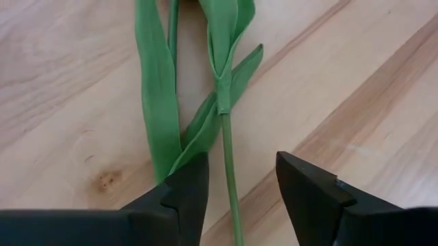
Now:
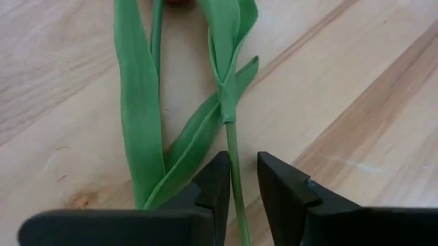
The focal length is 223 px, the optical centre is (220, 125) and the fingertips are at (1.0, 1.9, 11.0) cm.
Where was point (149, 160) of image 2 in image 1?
[168, 142]
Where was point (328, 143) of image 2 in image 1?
[330, 128]
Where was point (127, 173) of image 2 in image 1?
[148, 154]
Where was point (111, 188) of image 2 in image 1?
[133, 166]
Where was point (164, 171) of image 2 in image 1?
[182, 151]
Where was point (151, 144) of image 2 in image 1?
[169, 129]
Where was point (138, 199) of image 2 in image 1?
[159, 176]
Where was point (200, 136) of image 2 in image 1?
[209, 122]
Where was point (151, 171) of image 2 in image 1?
[170, 152]
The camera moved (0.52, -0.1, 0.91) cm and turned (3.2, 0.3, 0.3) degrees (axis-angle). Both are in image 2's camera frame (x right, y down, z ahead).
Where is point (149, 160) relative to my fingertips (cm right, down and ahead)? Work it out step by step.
Same point in image 1: (168, 142)
Lens distortion: small
Without the rotation = (168, 142) rotated by (-3.2, -0.3, -0.3) degrees = (167, 155)
Parallax in x = 167 − 149 = 18 px
Pixels from centre = 167 − 220 = -53 px
Depth = (focal length × move right − pixels from centre × move ahead) / parallax = (223 × 0.52 − (-53) × 0.91) / 18 = (115.96 − (-48.23)) / 18 = 164.19 / 18 = 9.1 cm
Right of the camera = (x − centre x) × depth / focal length = (149 − 220) × 9.1 / 223 = -2.9 cm
Down from the camera = (y − centre y) × depth / focal length = (160 − 125) × 9.1 / 223 = 1.4 cm
Offset = (right, down, depth) − fingertips = (-2.9, 1.4, 9.1) − (1.0, 1.9, 11.0) = (-3.9, -0.5, -1.9) cm
Between the fingers? maybe
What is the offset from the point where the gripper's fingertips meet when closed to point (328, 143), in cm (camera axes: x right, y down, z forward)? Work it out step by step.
Same point in image 1: (330, 128)
Lens distortion: small
Without the rotation = (330, 128) rotated by (-3.2, -0.3, -0.3) degrees = (329, 140)
Parallax in y = 140 − 143 = -3 px, too small to triangulate
Depth by eye ≈ 11.9 cm
Right of the camera = (x − centre x) × depth / focal length = (328 − 220) × 11.9 / 223 = 5.8 cm
Down from the camera = (y − centre y) × depth / focal length = (143 − 125) × 11.9 / 223 = 1.0 cm
Offset = (right, down, depth) − fingertips = (5.8, 1.0, 11.9) − (1.0, 1.9, 11.0) = (4.8, -0.9, 0.9) cm
Between the fingers? maybe
